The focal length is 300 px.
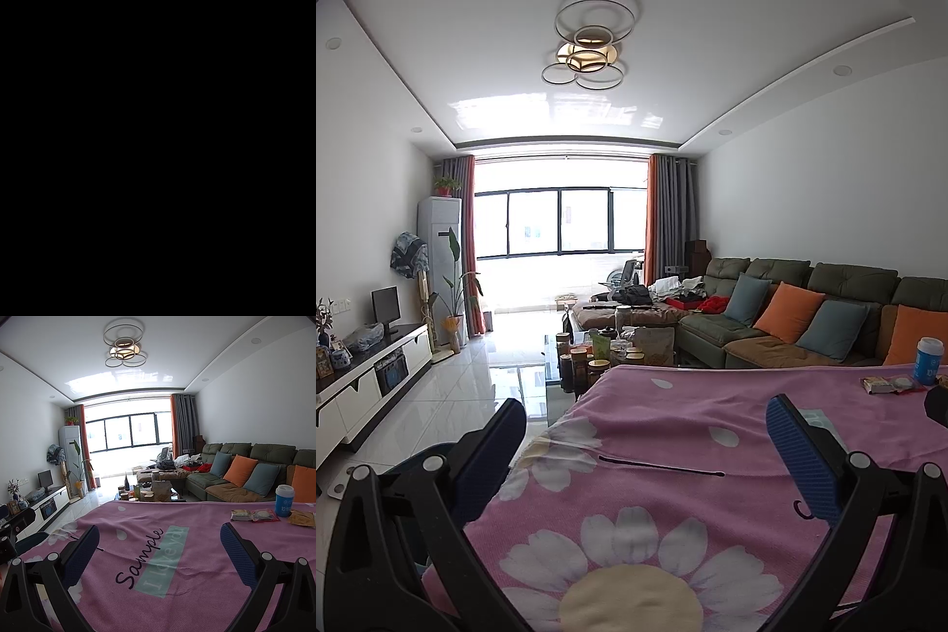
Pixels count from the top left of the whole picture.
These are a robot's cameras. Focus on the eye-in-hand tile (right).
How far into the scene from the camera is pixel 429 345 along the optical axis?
2331 millimetres

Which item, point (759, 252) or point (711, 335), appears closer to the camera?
point (711, 335)

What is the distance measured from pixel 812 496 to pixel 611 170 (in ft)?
14.782

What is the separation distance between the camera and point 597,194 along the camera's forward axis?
4.625 metres

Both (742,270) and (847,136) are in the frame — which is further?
(742,270)

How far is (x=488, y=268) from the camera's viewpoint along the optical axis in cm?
434.1

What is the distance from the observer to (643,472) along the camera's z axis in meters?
0.234

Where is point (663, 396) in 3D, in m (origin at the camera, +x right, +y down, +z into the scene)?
(0.041, 0.104, 0.376)

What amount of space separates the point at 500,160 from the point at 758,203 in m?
3.064

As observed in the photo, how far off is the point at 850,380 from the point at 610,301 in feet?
9.780

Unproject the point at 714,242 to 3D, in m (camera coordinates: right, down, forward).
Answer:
(0.942, -0.842, 3.280)

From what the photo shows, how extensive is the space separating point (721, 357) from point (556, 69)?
219.9cm

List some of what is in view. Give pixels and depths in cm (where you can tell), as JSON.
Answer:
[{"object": "small monitor", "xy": [386, 305]}, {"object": "pale tiled floor", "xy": [457, 389], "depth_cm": 193.2}, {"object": "white TV cabinet", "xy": [351, 394]}, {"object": "tall white air conditioner", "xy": [440, 253], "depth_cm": 265.3}]

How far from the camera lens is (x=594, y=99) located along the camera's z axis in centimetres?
204.3

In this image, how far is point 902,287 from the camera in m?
1.053

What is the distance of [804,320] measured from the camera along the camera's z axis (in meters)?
1.548

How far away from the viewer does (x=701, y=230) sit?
3579 mm

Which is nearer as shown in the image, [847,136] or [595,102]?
[847,136]
